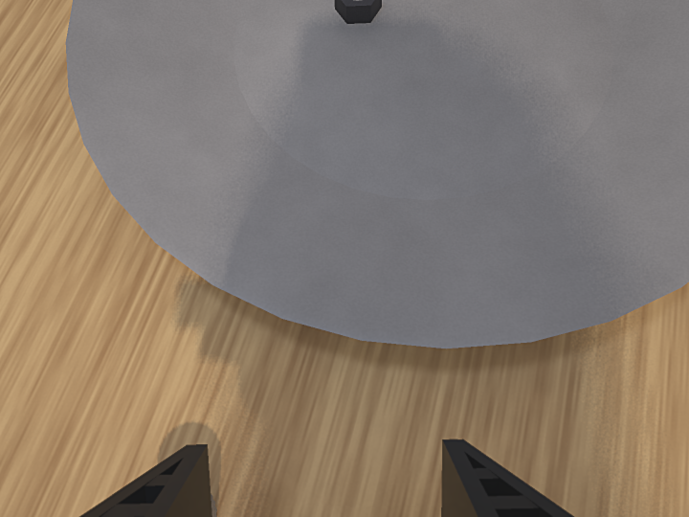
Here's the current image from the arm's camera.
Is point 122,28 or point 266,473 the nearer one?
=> point 266,473
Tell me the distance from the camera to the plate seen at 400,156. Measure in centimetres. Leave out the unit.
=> 17.0
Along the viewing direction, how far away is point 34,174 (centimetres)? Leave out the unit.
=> 17.7
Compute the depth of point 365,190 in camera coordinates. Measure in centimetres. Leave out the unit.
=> 16.6
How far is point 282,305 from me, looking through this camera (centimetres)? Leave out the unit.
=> 13.2
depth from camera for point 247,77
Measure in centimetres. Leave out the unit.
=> 18.4
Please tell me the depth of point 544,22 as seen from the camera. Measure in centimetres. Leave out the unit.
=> 18.9
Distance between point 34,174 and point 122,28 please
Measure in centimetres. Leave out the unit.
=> 6.1
